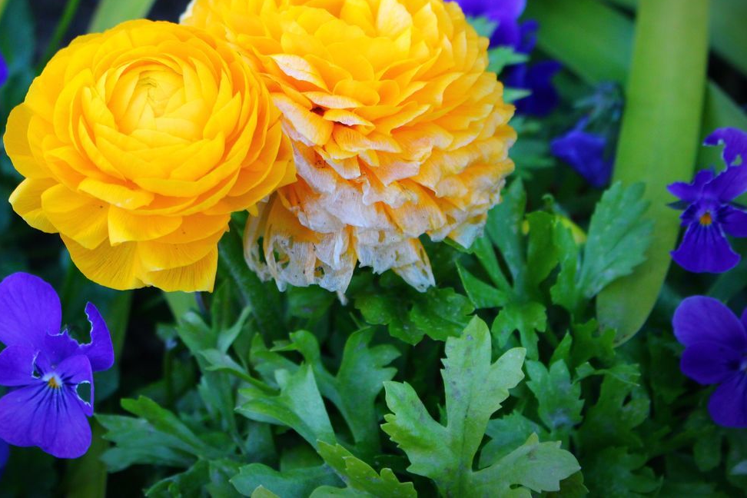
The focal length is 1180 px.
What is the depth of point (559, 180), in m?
0.442
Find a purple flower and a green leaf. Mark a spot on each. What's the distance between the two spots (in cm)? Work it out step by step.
Purple flower: pixel (44, 367), depth ≈ 31.7 cm
Green leaf: pixel (470, 425), depth ≈ 30.4 cm
Difference across the image ≈ 11.3 cm
Depth difference = 31.7 − 30.4 = 1.3 cm
Total distance = √(difference across the image² + depth difference²) = √(11.3² + 1.3²) = 11.4 cm
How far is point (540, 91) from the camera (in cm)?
42.9
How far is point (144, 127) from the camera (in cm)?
26.3
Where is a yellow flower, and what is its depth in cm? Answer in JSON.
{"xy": [364, 114], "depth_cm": 27.6}
